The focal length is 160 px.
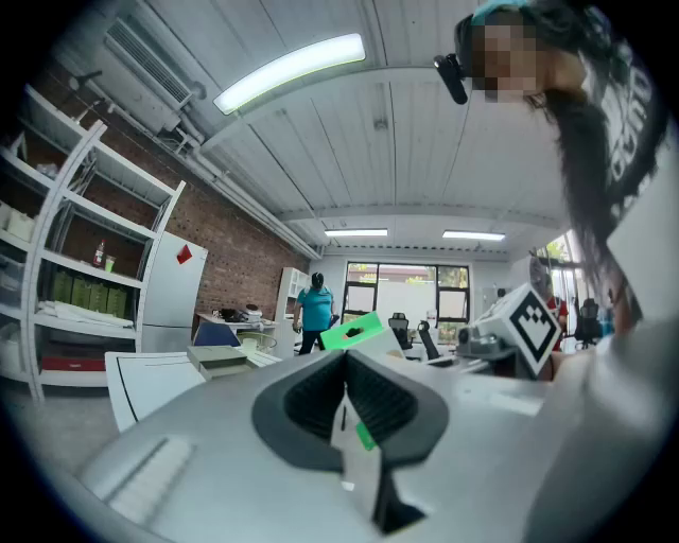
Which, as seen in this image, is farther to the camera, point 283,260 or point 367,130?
point 283,260

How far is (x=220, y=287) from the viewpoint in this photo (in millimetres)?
2157

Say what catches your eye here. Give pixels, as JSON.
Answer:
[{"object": "green box", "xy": [353, 331]}]

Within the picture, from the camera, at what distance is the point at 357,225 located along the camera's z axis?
3498mm

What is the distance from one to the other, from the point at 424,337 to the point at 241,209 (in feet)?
11.989

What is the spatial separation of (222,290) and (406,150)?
3248 millimetres

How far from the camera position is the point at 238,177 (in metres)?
2.170

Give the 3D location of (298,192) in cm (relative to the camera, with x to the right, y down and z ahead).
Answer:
(-69.1, -122.4, 227.5)

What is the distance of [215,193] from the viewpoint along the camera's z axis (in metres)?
1.934

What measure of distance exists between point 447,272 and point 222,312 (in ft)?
17.341

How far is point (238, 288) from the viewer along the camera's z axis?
2490mm

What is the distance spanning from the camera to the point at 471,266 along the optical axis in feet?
12.733

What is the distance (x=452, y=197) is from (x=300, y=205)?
2.704 meters

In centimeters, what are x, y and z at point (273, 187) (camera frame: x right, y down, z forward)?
(-121.0, -145.8, 244.2)

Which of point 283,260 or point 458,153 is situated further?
point 283,260

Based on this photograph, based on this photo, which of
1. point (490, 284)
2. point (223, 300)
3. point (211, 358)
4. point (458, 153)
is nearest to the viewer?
point (211, 358)

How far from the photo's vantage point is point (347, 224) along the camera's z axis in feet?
11.430

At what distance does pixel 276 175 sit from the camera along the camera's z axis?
7.128 ft
